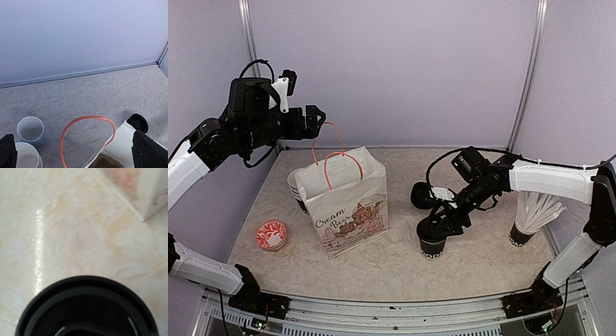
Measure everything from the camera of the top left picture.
<question>How far does the hand have to reach forward to get level with the light blue mug at (30, 130)? (Unit: centimetres) Round it.</question>
<answer>23 cm</answer>
<question>In the left-right direction, how far is the light blue mug at (30, 130) from the fingers? (Unit: centimetres) Round it.</question>
<answer>Left: 14 cm</answer>
